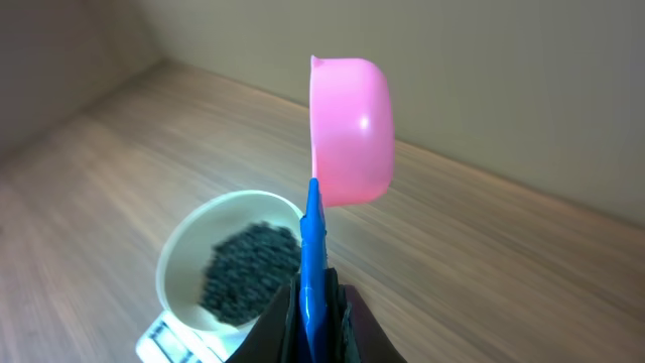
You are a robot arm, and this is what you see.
Identify the one closer to the camera: the spot at pixel (353, 246) or the spot at pixel (595, 62).
the spot at pixel (595, 62)
In three-dimensional space, how far apart are the spot at pixel (136, 171) and the spot at pixel (200, 219)? A rough figure will do. Don't use digits.
thirty-three centimetres
Along the viewing direction, how far away is the spot at pixel (37, 119)? A rough figure will do. Don't use digits.
eighty centimetres
What is the distance between the spot at pixel (450, 294) and the spot at pixel (595, 62), measured point to point? A rough figure will do. Don't use digits.
twenty-eight centimetres
Is the spot at pixel (136, 171) nearer to the point the photo was taken from than the spot at pixel (450, 294)? (yes/no)
no
